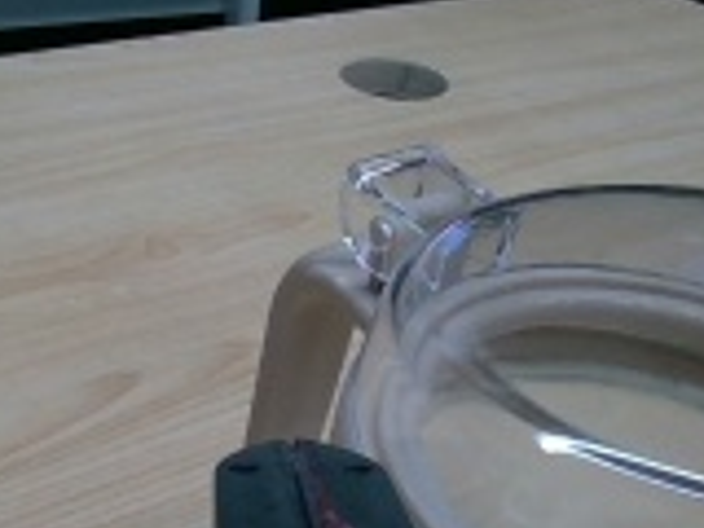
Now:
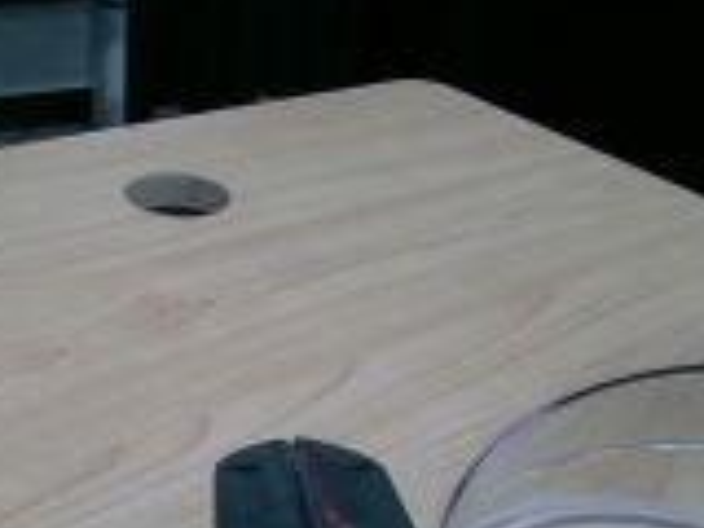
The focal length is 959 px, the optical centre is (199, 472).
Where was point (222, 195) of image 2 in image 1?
[436, 81]
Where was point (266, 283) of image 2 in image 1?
[498, 163]
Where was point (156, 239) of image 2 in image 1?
[379, 118]
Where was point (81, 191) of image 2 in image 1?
[295, 72]
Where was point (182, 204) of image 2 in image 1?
[395, 89]
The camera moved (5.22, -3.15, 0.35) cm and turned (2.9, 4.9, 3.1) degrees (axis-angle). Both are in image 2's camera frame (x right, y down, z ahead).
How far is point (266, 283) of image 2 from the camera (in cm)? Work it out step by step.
In image 1: (498, 163)
Lens distortion: small
With the camera's turn undone = (498, 163) rotated by (-2.9, -4.9, -3.1) degrees = (391, 209)
Shift in x = 391 - 266 = 125 px
Pixels from centre = 391 - 199 = 192 px
Depth = (focal length × move right - pixels from centre × move ahead) / shift = (959 × 5.22 - 192 × 0.35) / 125 = (5005.98 - 67.2) / 125 = 4938.78 / 125 = 39.5 cm
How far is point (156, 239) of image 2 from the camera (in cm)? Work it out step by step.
In image 1: (379, 118)
Lens distortion: small
With the camera's turn undone = (379, 118) rotated by (-2.9, -4.9, -3.1) degrees = (275, 169)
Shift in x = 275 - 156 = 119 px
Pixels from centre = 275 - 199 = 76 px
Depth = (focal length × move right - pixels from centre × move ahead) / shift = (959 × 5.22 - 76 × 0.35) / 119 = (5005.98 - 26.6) / 119 = 4979.38 / 119 = 41.8 cm
